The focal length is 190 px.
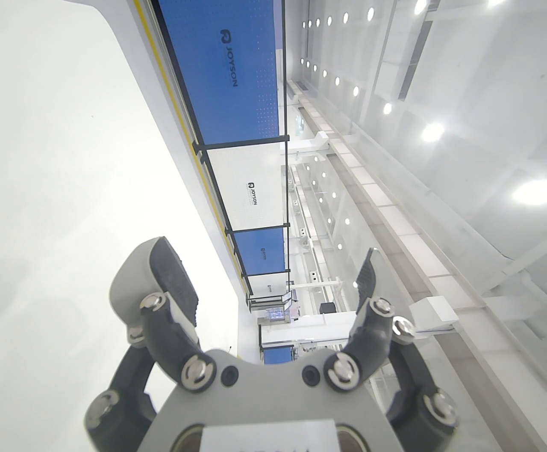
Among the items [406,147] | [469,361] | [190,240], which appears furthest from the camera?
[406,147]

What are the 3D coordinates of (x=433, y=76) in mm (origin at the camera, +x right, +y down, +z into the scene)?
(2114, -1859, 2365)

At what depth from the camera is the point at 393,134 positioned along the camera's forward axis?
3.206m

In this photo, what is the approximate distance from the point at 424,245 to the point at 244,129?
2.857 metres

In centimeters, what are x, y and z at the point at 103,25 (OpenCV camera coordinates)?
(-20.4, -25.3, 24.0)

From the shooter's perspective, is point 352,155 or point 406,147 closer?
point 406,147

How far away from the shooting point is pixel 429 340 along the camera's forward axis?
2.393 meters

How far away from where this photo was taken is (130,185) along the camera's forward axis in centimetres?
27.4

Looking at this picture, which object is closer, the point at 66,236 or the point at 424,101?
the point at 66,236

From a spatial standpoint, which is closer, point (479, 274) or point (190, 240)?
point (190, 240)

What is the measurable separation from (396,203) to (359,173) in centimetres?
93.5

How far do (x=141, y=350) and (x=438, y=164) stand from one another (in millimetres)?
3503

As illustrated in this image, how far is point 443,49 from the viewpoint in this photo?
2.225 metres

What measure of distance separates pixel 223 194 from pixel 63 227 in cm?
182.6

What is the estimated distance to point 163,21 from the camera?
127.1cm

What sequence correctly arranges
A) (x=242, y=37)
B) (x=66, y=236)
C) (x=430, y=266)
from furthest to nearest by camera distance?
(x=430, y=266) → (x=242, y=37) → (x=66, y=236)

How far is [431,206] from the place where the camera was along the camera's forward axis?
2681 millimetres

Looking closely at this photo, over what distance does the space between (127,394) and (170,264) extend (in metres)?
0.050

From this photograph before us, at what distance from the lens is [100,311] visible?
0.721ft

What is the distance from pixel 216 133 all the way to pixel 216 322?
150.7 cm

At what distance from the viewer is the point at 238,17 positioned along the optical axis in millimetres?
1225

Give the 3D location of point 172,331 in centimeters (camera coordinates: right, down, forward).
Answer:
(-3.4, 3.9, 7.0)

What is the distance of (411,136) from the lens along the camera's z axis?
2.856 meters
